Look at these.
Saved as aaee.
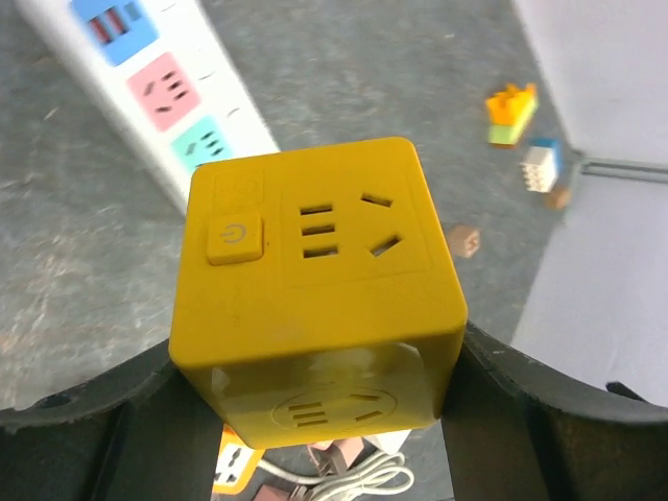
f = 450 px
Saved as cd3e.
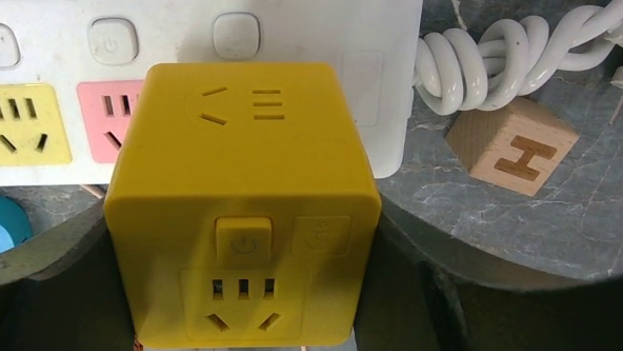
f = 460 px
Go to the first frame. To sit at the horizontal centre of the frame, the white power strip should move right.
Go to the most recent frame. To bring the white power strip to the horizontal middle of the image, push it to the right.
